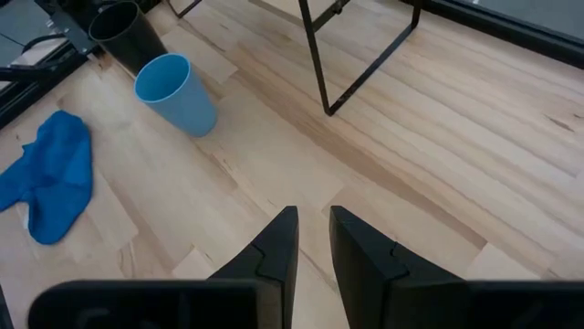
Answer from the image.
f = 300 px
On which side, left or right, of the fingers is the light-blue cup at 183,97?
left

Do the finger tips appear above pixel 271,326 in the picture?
yes

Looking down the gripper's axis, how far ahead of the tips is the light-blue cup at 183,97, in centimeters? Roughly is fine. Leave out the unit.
28

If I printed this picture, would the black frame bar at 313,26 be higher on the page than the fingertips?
yes

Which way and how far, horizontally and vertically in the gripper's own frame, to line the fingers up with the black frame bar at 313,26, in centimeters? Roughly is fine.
1 to the right, 8 up

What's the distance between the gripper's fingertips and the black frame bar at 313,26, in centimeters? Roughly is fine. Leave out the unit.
24

